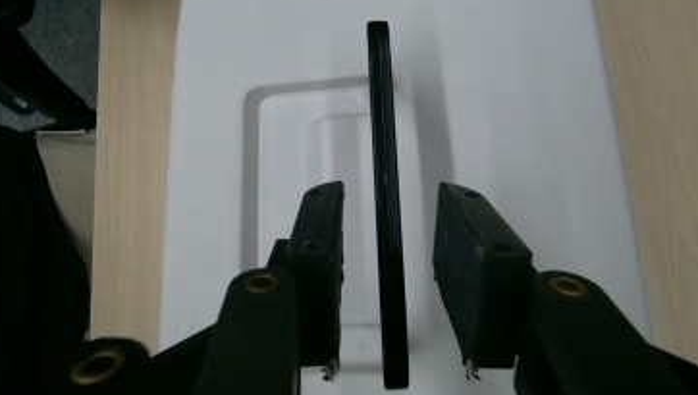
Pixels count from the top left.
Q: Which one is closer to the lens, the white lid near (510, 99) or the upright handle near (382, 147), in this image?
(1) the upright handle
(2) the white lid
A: 1
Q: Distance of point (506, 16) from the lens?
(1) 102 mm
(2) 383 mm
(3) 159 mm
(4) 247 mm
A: 3
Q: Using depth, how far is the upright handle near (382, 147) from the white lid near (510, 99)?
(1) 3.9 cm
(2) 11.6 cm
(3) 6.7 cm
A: 3
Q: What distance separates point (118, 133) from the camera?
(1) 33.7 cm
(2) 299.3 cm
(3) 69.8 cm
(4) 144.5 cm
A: 1
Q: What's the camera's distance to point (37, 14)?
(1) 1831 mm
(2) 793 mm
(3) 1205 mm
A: 3
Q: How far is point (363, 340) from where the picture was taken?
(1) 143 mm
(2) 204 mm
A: 1
